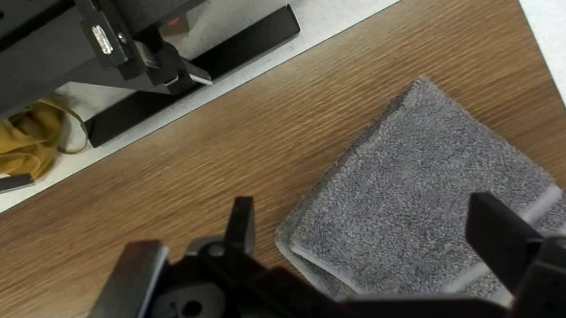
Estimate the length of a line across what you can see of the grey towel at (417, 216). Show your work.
Actual span ~ 17.7 cm
Endpoints: (345, 152), (500, 290)
Apparent span = sqrt((500 - 345)**2 + (290 - 152)**2) = 208 px
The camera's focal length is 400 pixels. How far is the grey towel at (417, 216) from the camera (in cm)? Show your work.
Depth = focal length * actual span / apparent span = 400 * 17.7 / 208 = 34.0 cm
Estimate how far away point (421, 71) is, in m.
0.326
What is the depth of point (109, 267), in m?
0.357
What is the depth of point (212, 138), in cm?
33.8
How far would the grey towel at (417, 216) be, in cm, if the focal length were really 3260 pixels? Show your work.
Depth = focal length * actual span / apparent span = 3260 * 17.7 / 208 = 277.4 cm
